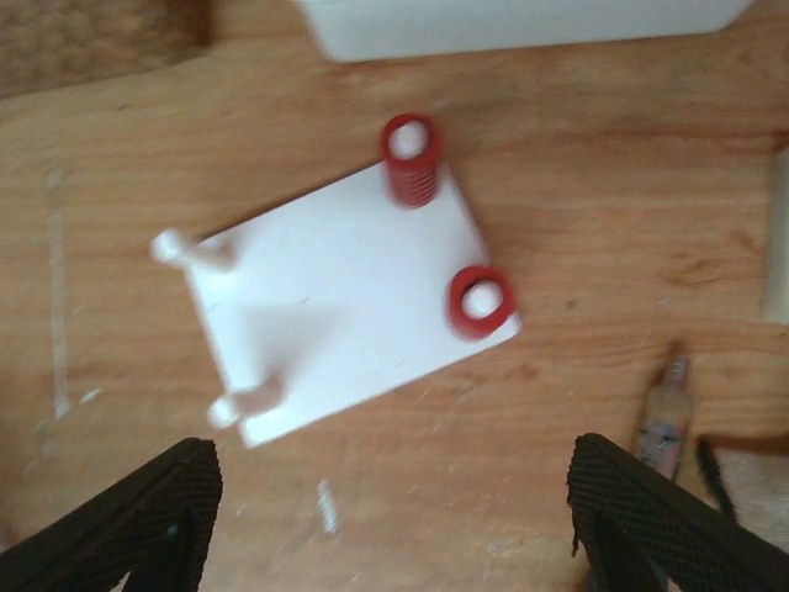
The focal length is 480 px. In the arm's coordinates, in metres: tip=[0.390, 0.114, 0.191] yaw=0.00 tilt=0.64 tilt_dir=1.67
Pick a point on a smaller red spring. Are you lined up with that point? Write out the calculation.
Smaller red spring: pixel (412, 178)
Spot straight below the gripper: (424, 406)
Error right in the picture ≈ -0.001 m
Error up in the picture ≈ 0.110 m
Picture right, in the arm's axes = (cos(yaw), sin(yaw)) = (cos(0.00), sin(0.00)) = (1.000, 0.000)
Picture up, in the arm's axes = (-sin(yaw), cos(yaw)) = (0.000, 1.000)
Move = error right × picture right + error up × picture up = -0.001 × (1.000, 0.000) + 0.110 × (0.000, 1.000) = (-0.001, 0.110) m
Target = tip + move = (0.390, 0.114) + (-0.001, 0.110) = (0.389, 0.224) m
Distance to move = √((-0.001)² + 0.110²) = 0.110 m
Lined up (within 0.02 m)? 0.110 ≥ 0.02, so no
